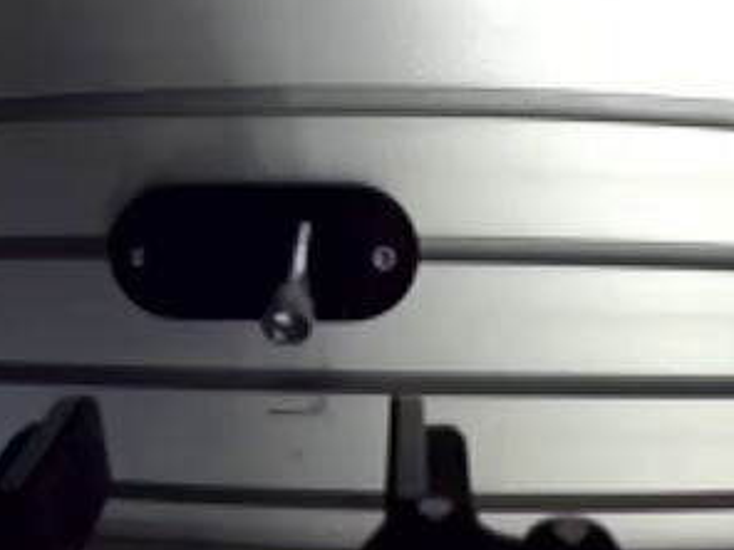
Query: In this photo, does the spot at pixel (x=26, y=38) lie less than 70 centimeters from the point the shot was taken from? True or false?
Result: True.
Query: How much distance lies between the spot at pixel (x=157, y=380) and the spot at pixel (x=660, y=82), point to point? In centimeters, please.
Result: I'd say 20.7 centimeters.
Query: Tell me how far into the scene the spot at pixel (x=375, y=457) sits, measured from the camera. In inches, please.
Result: The depth is 13.7 inches.
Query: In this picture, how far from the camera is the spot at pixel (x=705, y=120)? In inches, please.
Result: Around 11.9 inches.
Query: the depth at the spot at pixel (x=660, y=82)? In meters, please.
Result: Close to 0.295 meters.
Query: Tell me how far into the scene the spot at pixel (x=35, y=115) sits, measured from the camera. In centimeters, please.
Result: I'd say 31.4 centimeters.
